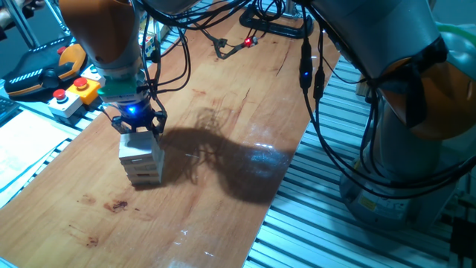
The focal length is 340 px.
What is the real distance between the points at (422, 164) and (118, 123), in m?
0.70
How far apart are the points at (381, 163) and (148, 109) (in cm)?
54.3
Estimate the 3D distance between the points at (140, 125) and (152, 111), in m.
0.05
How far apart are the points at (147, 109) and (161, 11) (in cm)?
30.7
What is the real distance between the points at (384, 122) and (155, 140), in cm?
57.0
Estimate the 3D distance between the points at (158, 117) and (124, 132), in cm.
9.9
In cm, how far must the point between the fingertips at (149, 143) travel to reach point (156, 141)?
2.9
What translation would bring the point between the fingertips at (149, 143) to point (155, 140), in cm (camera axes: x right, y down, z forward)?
2.2, -0.9, -2.1
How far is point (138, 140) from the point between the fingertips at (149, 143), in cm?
3.5
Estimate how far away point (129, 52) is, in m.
0.70
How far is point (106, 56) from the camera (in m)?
0.68
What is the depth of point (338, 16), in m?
0.49
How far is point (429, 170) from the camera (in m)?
0.65
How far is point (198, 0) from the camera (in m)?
0.57
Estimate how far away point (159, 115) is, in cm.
87.2
